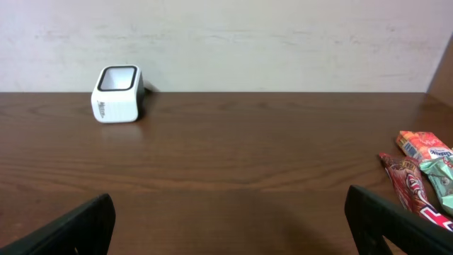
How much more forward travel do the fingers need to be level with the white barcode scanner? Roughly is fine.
about 15 in
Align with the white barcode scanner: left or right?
left
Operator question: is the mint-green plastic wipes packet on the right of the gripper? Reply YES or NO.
YES
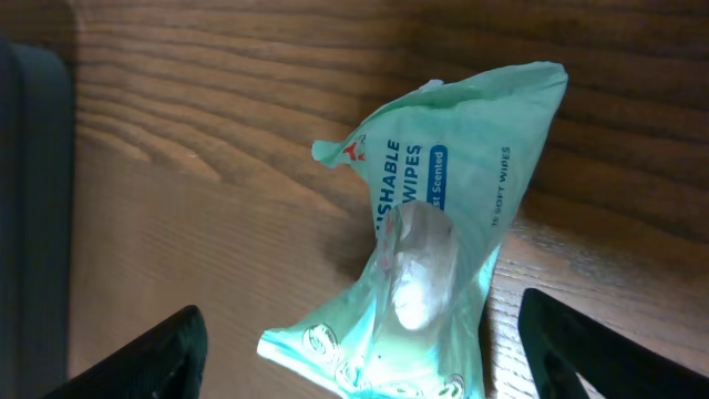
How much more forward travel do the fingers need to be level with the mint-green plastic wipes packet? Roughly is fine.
about 1 in
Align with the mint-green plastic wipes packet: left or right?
right
